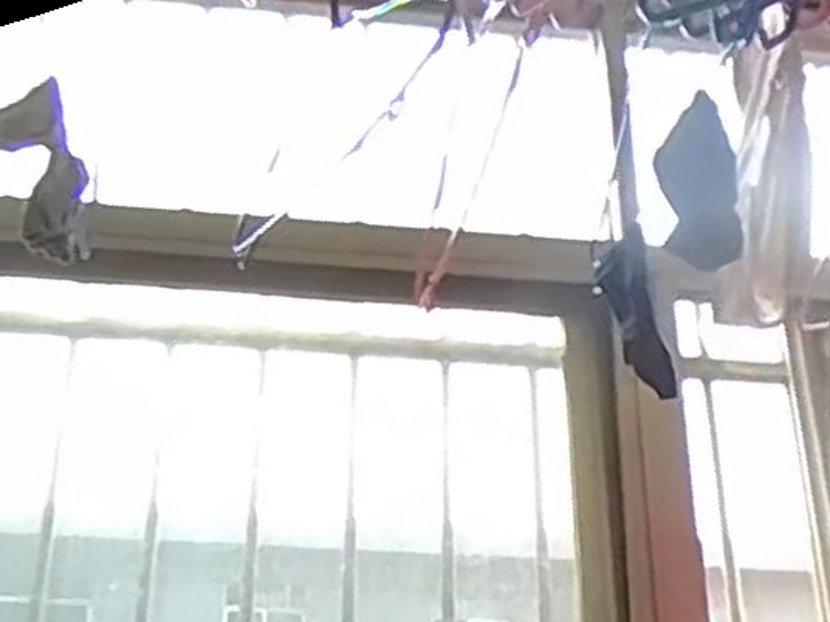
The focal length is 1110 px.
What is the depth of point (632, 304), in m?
0.908
